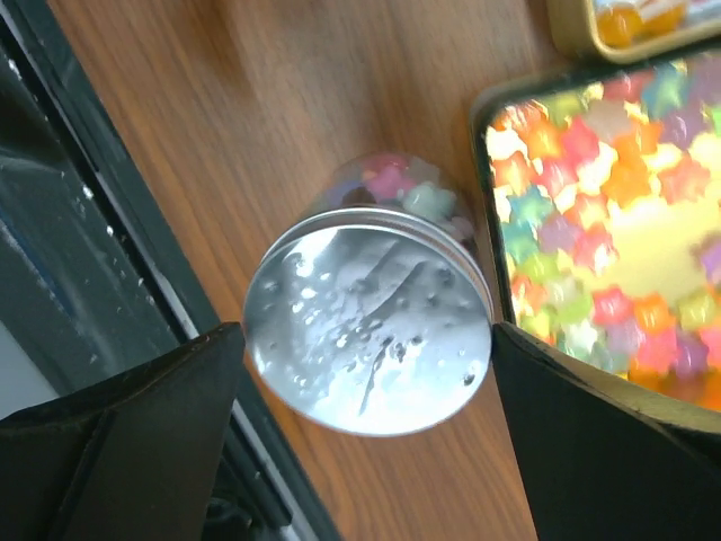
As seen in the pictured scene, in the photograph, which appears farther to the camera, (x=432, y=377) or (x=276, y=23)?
(x=276, y=23)

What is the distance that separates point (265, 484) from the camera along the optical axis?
34.2cm

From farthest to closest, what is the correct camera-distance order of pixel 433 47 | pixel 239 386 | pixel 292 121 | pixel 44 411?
pixel 239 386
pixel 292 121
pixel 433 47
pixel 44 411

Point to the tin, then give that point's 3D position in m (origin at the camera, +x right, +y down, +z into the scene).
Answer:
[482, 147], at (0.042, -0.048, 0.163)

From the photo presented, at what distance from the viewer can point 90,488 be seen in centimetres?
7.2

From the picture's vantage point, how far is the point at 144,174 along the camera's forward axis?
23.8 cm

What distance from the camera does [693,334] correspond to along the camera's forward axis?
0.227 m

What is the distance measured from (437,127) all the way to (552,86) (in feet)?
0.215

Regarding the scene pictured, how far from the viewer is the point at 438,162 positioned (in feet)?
0.710

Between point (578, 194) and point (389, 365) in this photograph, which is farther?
point (578, 194)

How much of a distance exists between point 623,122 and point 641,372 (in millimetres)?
136

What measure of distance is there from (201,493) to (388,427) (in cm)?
6.7

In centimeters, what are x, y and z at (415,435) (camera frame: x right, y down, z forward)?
(3.1, 10.7, 29.9)

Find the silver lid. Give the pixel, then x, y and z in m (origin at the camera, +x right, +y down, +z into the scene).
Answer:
(361, 316), at (-0.003, 0.013, 0.145)

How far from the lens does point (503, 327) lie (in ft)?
0.457

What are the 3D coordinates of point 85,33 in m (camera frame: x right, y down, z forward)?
(-0.136, -0.117, 0.209)

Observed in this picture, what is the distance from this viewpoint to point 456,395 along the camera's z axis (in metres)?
0.153

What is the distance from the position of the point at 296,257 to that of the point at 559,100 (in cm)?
13.4

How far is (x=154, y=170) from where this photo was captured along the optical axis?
0.236m
